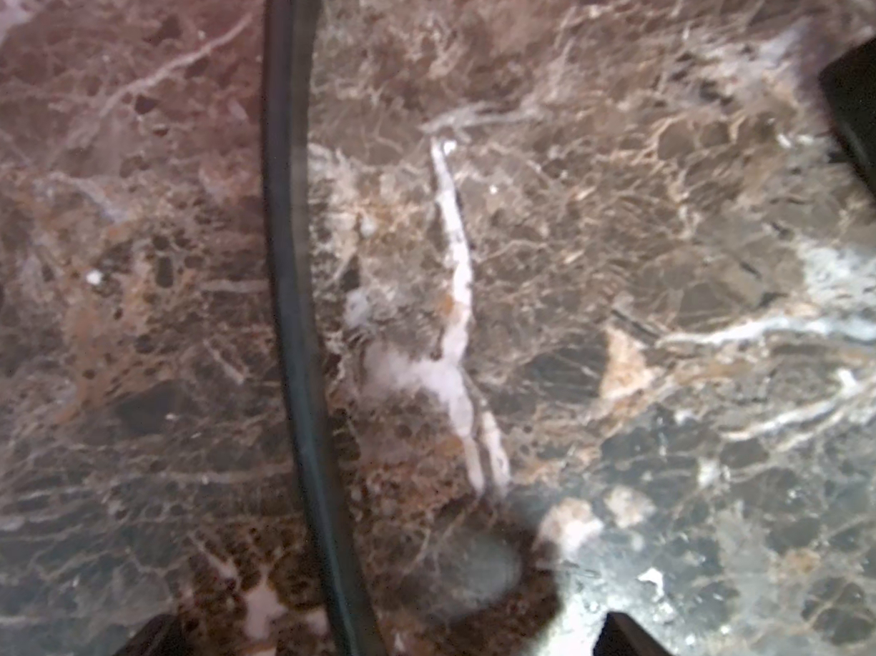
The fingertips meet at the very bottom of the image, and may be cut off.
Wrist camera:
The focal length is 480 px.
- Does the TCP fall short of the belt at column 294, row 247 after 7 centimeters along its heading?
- no
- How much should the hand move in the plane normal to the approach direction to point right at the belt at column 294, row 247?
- Shift 0.018 meters to the left and 0.066 meters up.
